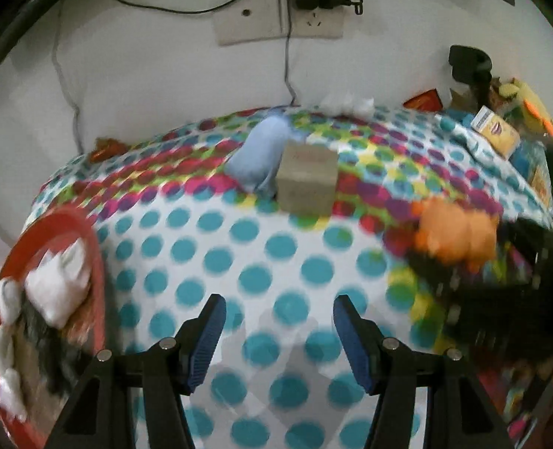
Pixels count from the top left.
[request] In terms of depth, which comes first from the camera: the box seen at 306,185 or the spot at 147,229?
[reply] box seen at 306,185
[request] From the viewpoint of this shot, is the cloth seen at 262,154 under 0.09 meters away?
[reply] No.
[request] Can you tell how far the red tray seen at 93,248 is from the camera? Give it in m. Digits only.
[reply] 0.141
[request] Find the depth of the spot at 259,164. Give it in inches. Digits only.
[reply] 7.2
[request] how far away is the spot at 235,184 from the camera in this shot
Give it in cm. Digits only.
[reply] 22.2
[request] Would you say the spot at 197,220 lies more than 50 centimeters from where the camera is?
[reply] No.
